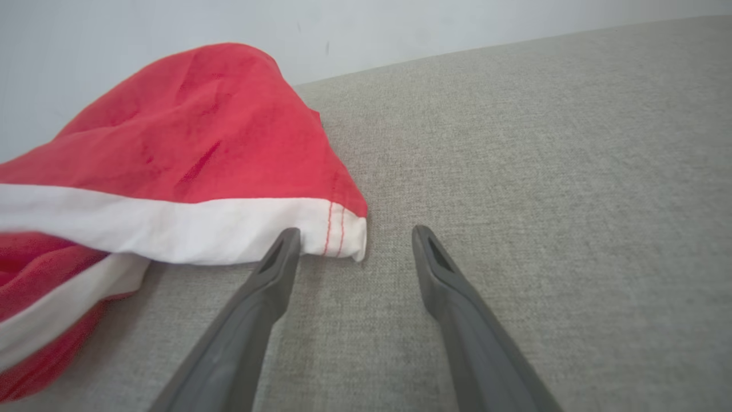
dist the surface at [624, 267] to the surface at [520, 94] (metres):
0.132
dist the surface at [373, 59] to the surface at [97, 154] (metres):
0.424
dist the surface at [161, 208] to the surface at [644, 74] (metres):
0.286
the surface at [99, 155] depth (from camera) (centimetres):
11.5
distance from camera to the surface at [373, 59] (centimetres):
44.3
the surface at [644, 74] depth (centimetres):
16.9
